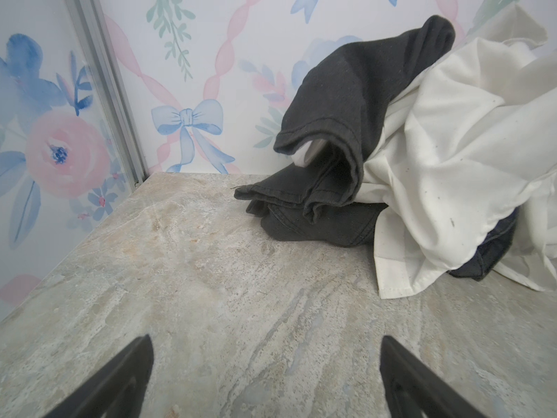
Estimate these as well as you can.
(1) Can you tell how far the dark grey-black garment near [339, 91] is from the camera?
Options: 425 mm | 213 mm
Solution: 213 mm
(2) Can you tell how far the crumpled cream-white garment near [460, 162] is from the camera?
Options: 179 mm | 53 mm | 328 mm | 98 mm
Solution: 179 mm
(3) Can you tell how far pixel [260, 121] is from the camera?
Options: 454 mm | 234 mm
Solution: 454 mm
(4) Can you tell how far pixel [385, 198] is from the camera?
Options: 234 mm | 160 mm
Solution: 234 mm
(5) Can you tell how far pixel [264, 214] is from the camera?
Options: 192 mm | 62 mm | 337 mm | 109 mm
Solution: 337 mm
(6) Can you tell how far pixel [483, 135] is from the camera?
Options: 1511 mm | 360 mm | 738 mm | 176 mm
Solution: 176 mm
